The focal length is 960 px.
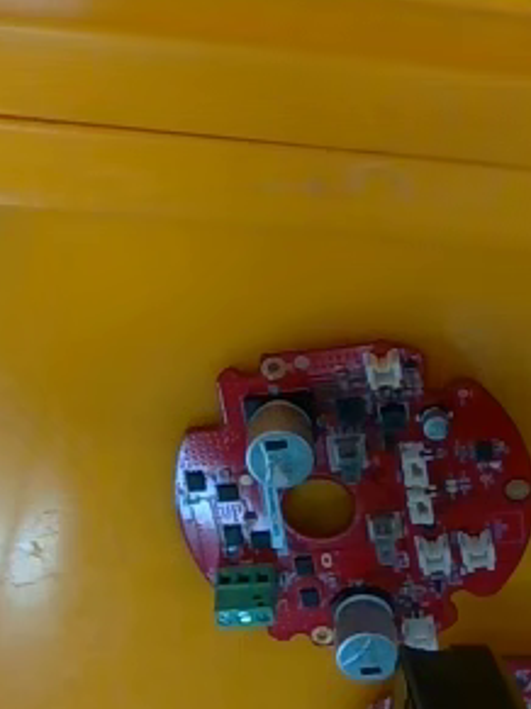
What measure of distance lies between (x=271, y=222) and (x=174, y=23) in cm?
4.1

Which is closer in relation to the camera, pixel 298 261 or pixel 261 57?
pixel 261 57

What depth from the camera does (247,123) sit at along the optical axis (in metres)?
0.15

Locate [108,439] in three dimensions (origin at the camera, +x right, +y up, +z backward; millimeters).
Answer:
(-41, -22, -251)

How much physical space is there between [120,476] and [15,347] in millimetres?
46

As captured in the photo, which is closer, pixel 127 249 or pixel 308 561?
pixel 127 249

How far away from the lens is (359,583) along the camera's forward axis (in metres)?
0.27

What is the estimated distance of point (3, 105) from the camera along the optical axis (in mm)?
148

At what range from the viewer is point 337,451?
248 mm

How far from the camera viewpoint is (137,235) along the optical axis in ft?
0.74

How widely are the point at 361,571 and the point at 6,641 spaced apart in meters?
0.10

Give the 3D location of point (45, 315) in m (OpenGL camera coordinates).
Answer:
(-0.054, 0.010, -0.233)

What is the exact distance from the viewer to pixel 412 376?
0.24m

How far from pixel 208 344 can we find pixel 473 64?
4.08 inches

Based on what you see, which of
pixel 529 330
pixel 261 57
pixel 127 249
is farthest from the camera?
pixel 529 330

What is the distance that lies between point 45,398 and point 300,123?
4.66 inches

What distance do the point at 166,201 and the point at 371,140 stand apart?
36 mm

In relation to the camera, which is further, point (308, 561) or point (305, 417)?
point (308, 561)

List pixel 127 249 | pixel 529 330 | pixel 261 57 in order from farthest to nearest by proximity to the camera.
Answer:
pixel 529 330 → pixel 127 249 → pixel 261 57

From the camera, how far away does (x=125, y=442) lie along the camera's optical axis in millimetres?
252

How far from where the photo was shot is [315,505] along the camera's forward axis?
0.26 m

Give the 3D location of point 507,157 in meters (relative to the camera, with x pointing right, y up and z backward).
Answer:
(0.041, 0.033, -0.162)

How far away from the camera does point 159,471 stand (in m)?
0.26
